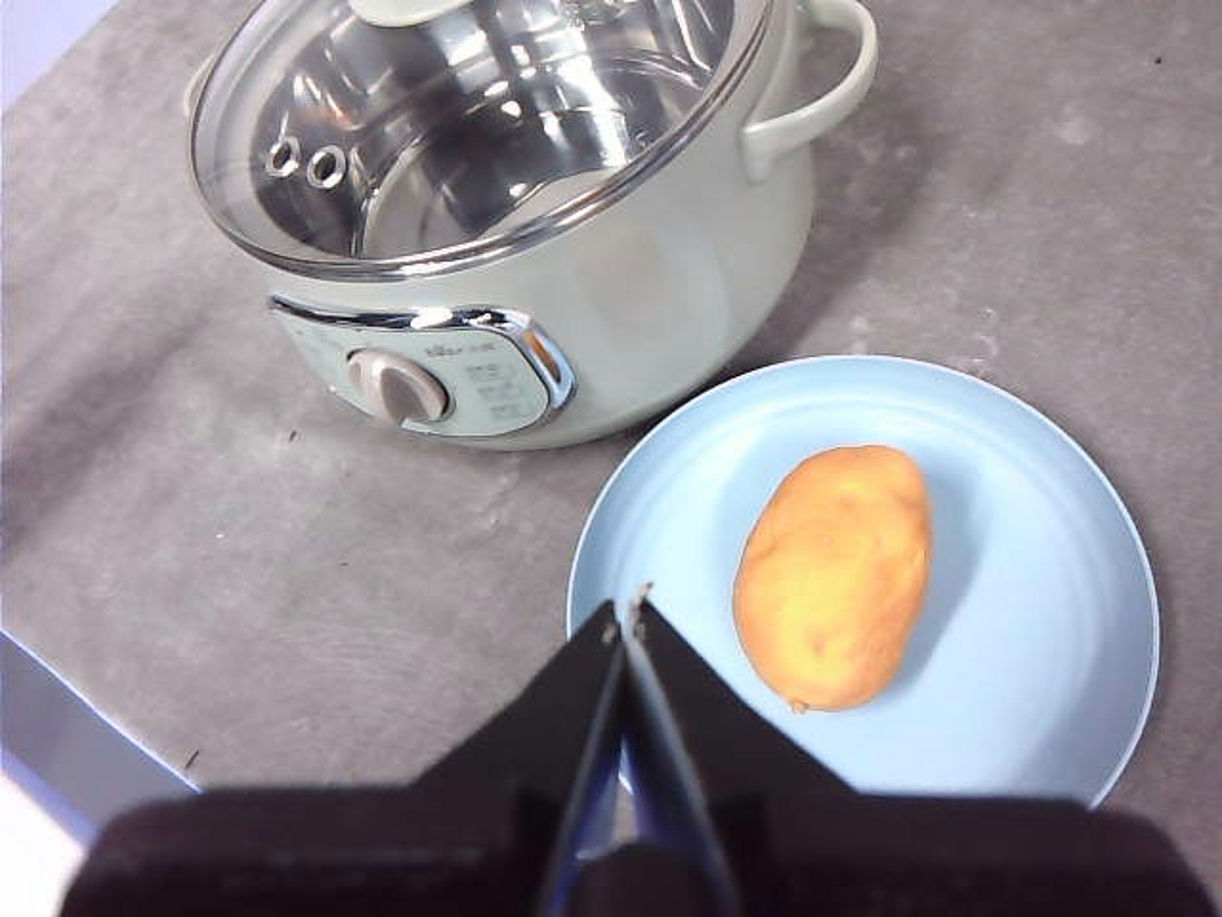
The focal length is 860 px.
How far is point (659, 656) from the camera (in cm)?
10.8
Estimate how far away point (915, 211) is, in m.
0.412
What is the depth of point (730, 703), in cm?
9.7
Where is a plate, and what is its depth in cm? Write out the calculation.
Pixel: (1020, 692)
Opposite edges: (647, 435), (1149, 708)
Size in pixels = √((1149 - 647)² + (708 - 435)²) = 571 px
Real size ≈ 19.8 cm
Depth = focal length × real size / size in pixels = 860 × 19.8 / 571 = 29.8 cm
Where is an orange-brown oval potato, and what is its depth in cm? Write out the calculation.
Pixel: (833, 572)
Opposite edges: (790, 704), (876, 445)
Size in pixels = √((876 - 790)² + (704 - 445)²) = 273 px
Real size ≈ 9.3 cm
Depth = focal length × real size / size in pixels = 860 × 9.3 / 273 = 29.3 cm
